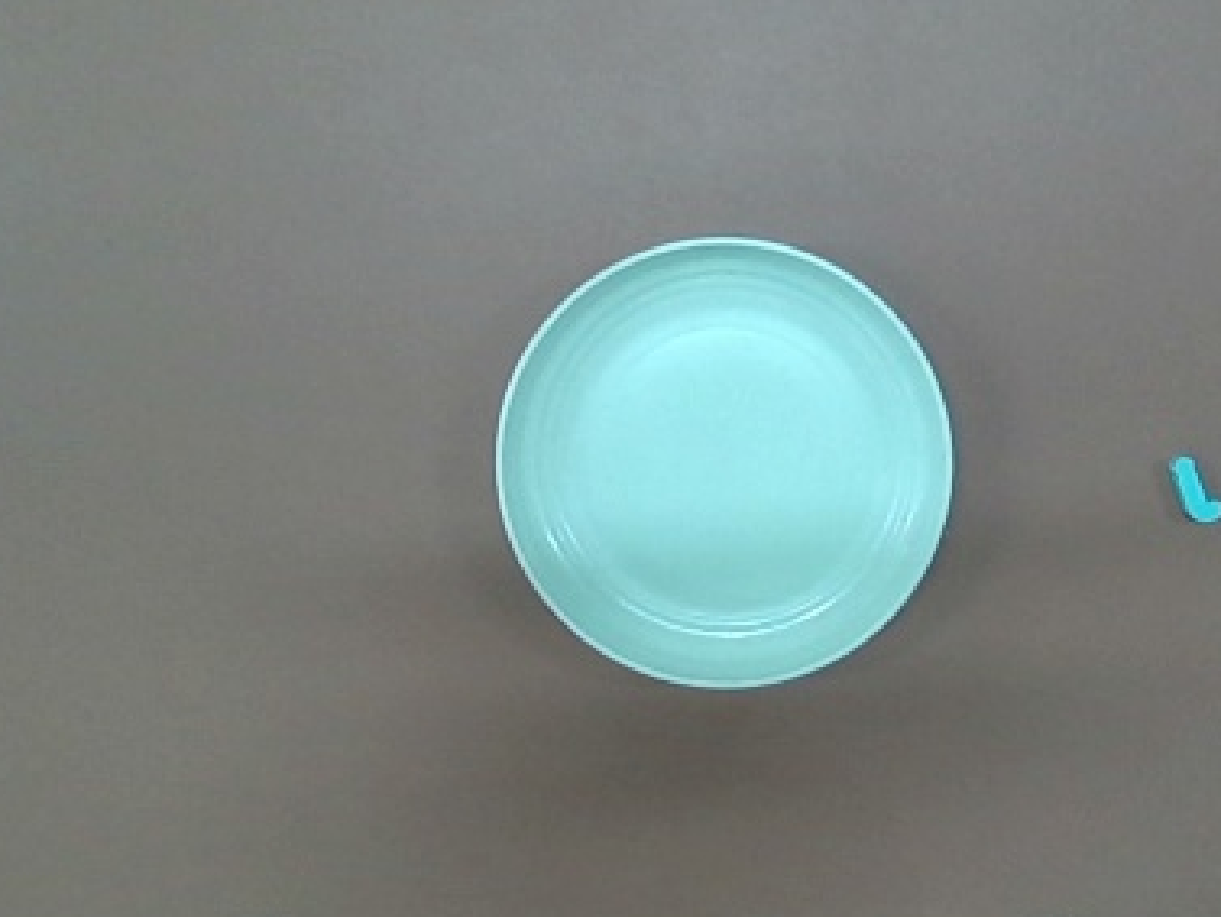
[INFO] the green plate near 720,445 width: 20 centimeters
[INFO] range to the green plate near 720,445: 56 centimeters
